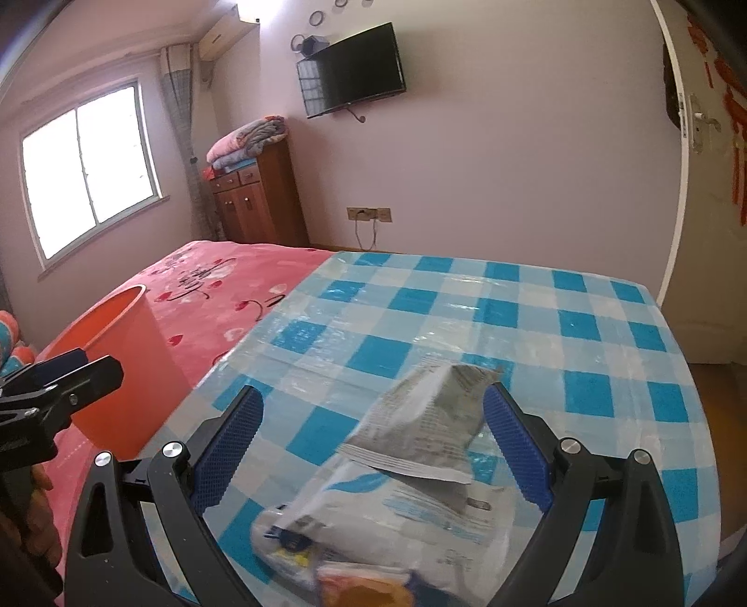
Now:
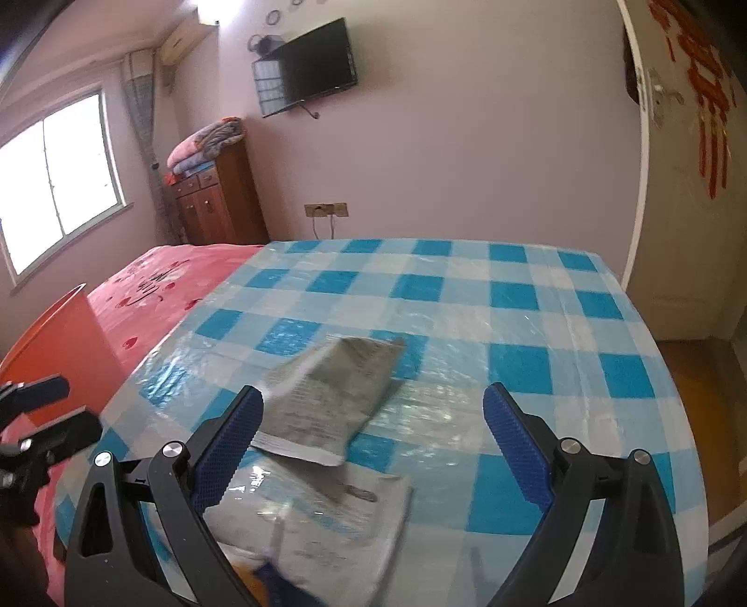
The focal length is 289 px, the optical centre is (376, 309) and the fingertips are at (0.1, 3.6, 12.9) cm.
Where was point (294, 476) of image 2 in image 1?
[425, 494]
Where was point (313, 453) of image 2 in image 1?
[446, 473]
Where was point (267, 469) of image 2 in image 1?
[398, 489]
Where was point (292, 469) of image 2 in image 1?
[421, 488]
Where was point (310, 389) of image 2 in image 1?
[436, 415]
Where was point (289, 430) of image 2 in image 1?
[419, 453]
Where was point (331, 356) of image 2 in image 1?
[446, 382]
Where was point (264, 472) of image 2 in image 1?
[397, 493]
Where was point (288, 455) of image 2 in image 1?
[421, 476]
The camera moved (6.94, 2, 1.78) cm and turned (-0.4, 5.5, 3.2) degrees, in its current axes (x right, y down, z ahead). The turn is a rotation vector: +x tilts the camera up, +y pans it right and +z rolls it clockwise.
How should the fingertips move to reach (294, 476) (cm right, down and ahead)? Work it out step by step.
In image 1: (425, 494)
Lens distortion: too large to triangulate
Estimated depth ≈ 14.0 cm
Right of the camera ≈ -4.6 cm
Down from the camera ≈ 9.5 cm
From the fingertips = (right, down, depth) − fingertips = (-4.6, 9.5, 14.0) − (0.1, 3.6, 12.9) = (-4.7, 5.9, 1.1) cm
Is that point where the fingertips would close? no
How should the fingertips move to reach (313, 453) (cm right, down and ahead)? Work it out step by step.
In image 1: (446, 473)
Lens distortion: too large to triangulate
Estimated depth ≈ 14.4 cm
Right of the camera ≈ -3.5 cm
Down from the camera ≈ 8.0 cm
From the fingertips = (right, down, depth) − fingertips = (-3.5, 8.0, 14.4) − (0.1, 3.6, 12.9) = (-3.6, 4.4, 1.5) cm
Is that point where the fingertips would close? no
